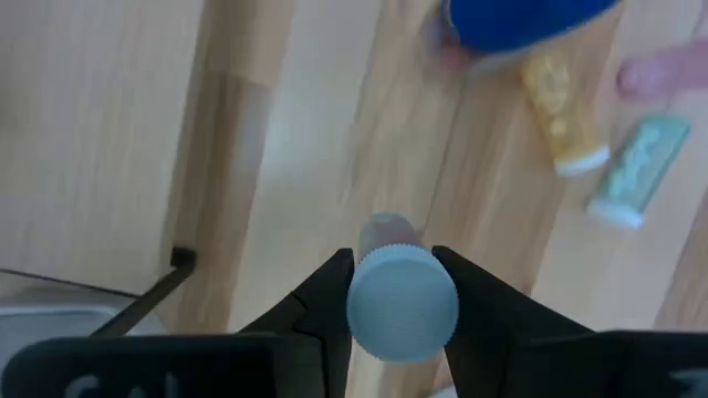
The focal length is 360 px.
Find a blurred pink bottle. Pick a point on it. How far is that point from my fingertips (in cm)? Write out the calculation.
Where the fingertips would meet: pixel (390, 265), depth ~ 11.0 cm
Blurred pink bottle: pixel (663, 75), depth ~ 20.4 cm
Ahead = object depth - fingertip depth = 20.4 - 11.0 = 9.4 cm
Right of the fingertips ~ 16.6 cm
Down from the fingertips ~ -9.2 cm
Total distance = sqrt(ahead**2 + right**2 + down**2) = sqrt(9.4**2 + 16.6**2 + (-9.2)**2) = 21.2 cm
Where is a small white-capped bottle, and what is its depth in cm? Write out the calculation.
Pixel: (401, 304)
Edge pixels: (352, 281), (457, 297)
Size in pixels = sqrt((457 - 352)**2 + (297 - 281)**2) = 106 px
Real size ~ 2.3 cm
Depth = focal length * real size / size in pixels = 360 * 2.3 / 106 = 7.8 cm
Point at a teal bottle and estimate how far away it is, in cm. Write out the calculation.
Pixel: (632, 171)
Edge pixels: (609, 222), (666, 114)
Size in pixels = sqrt((666 - 609)**2 + (222 - 114)**2) = 122 px
Real size ~ 7.1 cm
Depth = focal length * real size / size in pixels = 360 * 7.1 / 122 = 21.0 cm
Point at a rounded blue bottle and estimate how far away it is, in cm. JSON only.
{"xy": [520, 22], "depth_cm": 11.6}
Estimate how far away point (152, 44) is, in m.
0.144
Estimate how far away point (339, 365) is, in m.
0.075
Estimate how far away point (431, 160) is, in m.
0.204
